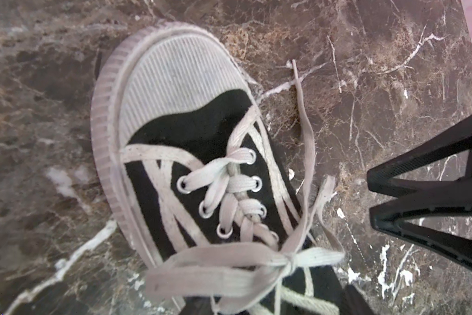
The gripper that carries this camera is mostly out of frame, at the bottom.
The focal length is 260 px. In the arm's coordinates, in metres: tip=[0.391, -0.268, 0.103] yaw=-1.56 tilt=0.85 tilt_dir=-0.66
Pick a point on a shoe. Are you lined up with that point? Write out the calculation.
Shoe: pixel (212, 219)
Spot straight below the gripper: (243, 286)
Error right in the picture ≈ -0.001 m
Error up in the picture ≈ 0.024 m
Picture right, in the arm's axes = (cos(yaw), sin(yaw)) = (cos(-1.56), sin(-1.56)) = (0.011, -1.000)
Picture up, in the arm's axes = (-sin(yaw), cos(yaw)) = (1.000, 0.011)
Move = error right · picture right + error up · picture up = -0.001 · (0.011, -1.000) + 0.024 · (1.000, 0.011) = (0.024, 0.001) m
New position = tip + move = (0.391, -0.268) + (0.024, 0.001) = (0.415, -0.267) m
Distance to move = √(0.024² + 0.001²) = 0.024 m
Lined up (within 0.02 m)? 0.024 ≥ 0.02, so no
